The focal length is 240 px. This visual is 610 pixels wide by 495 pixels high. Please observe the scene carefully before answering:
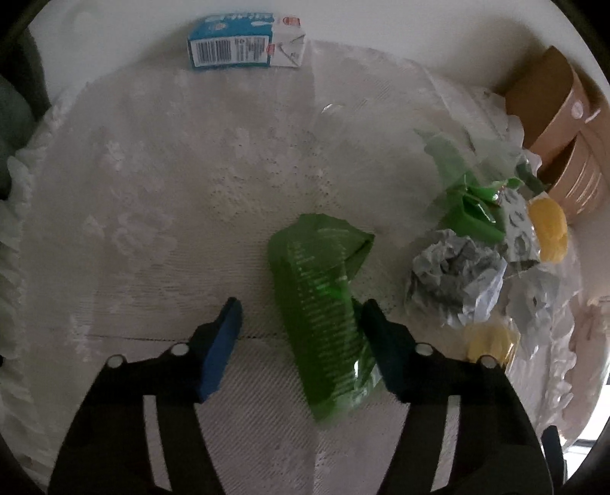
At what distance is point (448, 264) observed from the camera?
111 mm

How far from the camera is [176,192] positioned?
0.13 m

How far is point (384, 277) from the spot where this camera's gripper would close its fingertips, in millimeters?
55

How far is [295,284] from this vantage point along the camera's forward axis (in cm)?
10.6

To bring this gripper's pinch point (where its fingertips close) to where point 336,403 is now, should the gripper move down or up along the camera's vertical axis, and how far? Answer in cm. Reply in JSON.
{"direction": "down", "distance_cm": 3.4}

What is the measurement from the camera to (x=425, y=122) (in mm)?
178

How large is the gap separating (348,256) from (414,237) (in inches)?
2.56

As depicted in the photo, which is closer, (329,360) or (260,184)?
(329,360)

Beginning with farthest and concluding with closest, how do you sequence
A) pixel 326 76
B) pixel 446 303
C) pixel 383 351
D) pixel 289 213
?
pixel 326 76, pixel 289 213, pixel 446 303, pixel 383 351

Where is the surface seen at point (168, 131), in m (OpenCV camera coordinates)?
(-0.101, -0.090, 0.142)

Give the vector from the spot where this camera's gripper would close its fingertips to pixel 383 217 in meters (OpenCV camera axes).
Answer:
(0.055, -0.055, 0.015)

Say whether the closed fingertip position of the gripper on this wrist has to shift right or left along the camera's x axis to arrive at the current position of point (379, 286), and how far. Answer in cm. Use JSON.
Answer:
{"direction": "right", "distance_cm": 4.8}

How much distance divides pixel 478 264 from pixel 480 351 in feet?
0.30

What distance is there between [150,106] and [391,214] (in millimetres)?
219

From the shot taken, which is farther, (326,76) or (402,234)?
(326,76)

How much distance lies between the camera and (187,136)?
14.3cm

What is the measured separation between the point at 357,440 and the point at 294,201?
159 mm

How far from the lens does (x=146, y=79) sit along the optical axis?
0.505ft

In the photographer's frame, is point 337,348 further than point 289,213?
No

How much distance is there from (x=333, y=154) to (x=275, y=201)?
0.179 feet

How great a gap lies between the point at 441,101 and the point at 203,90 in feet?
0.83

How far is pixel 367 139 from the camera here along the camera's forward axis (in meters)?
0.16

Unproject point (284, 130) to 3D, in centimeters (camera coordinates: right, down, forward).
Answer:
(-1.2, -8.4, 15.3)

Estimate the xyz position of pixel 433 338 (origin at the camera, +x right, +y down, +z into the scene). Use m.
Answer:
(0.089, 0.060, 0.129)

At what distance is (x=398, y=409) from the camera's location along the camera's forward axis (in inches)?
4.51

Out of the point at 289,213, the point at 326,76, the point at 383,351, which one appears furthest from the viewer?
the point at 326,76

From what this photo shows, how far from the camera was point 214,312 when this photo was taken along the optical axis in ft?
0.39
